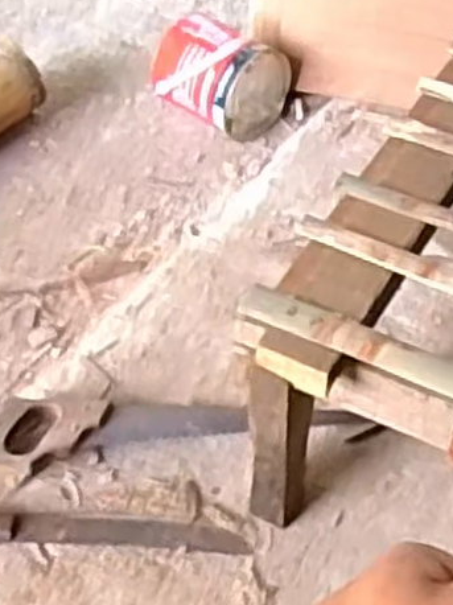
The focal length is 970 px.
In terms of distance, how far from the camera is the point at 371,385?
0.811 m

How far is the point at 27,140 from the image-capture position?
5.095ft

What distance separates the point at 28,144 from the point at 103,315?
16.51 inches

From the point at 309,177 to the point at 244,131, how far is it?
0.583ft

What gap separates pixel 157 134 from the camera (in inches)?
60.97

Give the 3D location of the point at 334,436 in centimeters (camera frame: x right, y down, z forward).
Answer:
(12.1, 14.9, 108.7)

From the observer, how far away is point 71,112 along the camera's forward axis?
5.260 feet

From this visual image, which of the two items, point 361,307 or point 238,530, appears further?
point 238,530

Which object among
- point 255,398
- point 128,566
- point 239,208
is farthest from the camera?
point 239,208

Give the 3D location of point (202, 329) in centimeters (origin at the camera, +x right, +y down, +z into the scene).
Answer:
(-2.9, 3.3, 122.7)

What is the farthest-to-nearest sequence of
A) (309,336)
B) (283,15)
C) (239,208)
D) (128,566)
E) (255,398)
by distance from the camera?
1. (283,15)
2. (239,208)
3. (128,566)
4. (255,398)
5. (309,336)

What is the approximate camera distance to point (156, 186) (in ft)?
4.818

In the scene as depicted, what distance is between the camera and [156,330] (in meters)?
1.219

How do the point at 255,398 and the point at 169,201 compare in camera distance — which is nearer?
the point at 255,398

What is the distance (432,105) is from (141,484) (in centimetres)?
51.5

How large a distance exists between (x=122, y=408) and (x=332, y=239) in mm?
353

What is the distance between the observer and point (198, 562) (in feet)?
3.274

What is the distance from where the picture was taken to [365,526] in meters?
1.032

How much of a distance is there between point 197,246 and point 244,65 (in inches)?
12.09

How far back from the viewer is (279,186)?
1389 millimetres

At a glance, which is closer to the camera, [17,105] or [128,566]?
[128,566]

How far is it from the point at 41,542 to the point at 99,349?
269mm

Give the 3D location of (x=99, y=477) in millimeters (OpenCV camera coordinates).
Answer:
(-133, 185, 1068)
